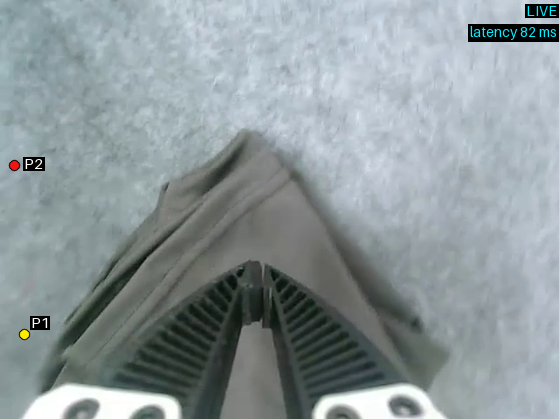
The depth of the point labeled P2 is 195 millimeters.
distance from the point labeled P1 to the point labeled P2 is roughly 89 millimeters
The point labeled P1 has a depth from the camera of 208 millimeters.
